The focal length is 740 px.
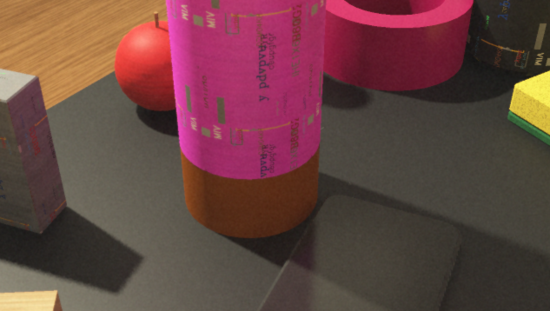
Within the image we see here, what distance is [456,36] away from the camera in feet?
1.667

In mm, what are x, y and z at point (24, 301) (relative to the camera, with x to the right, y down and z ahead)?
(-104, 61, 306)

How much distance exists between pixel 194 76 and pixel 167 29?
0.135m

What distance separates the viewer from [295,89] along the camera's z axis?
348 mm

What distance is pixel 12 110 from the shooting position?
35.1 cm

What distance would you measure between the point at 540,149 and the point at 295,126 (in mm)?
182

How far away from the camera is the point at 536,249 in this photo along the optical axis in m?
0.386

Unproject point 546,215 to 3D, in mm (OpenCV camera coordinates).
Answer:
(149, 33, 408)

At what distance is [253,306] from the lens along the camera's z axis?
35.4cm

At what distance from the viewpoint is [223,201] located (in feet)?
1.250

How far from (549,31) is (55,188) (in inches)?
13.29

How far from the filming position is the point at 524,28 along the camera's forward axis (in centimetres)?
50.4

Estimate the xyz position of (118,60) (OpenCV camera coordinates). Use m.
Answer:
(-0.099, -0.060, 0.468)

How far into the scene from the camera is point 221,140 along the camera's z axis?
14.09 inches

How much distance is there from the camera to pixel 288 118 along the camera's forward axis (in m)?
0.355
